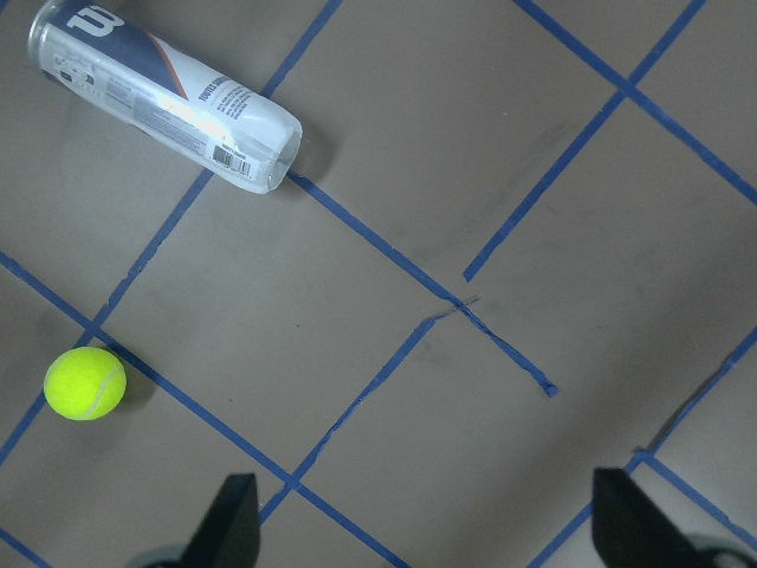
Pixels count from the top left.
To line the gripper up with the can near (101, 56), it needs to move nine inches to the left.
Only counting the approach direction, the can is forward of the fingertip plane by eleven inches.
